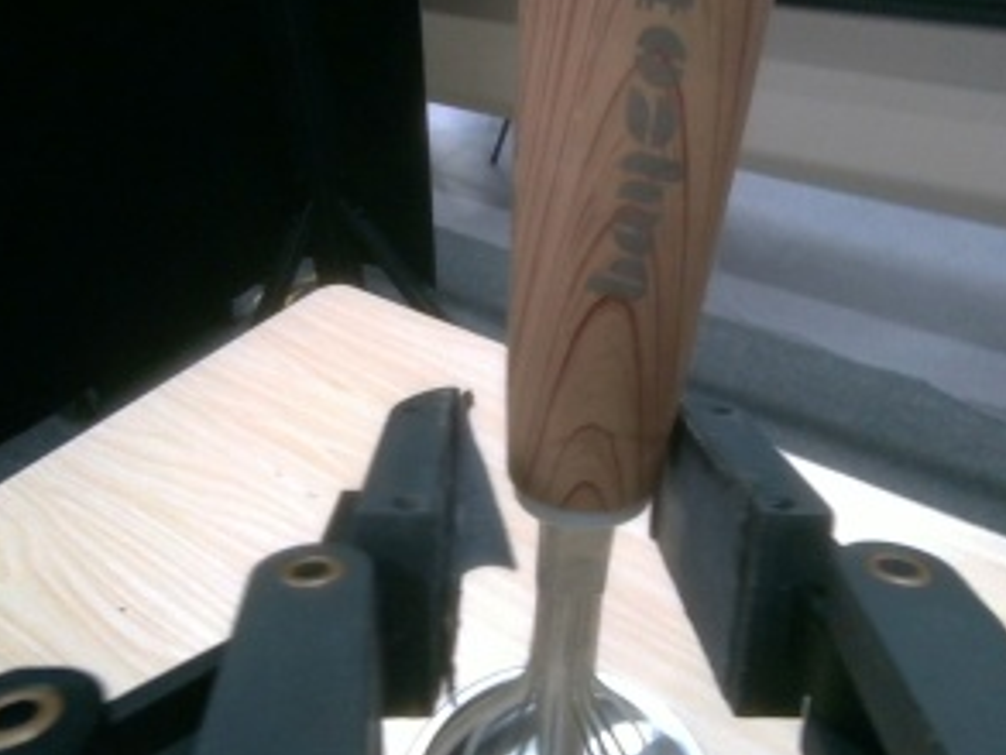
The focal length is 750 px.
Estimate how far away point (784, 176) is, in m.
1.543
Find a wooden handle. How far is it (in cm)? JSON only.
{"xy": [640, 53], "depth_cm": 7.1}
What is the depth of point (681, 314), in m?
0.086
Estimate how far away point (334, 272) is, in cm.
154.4
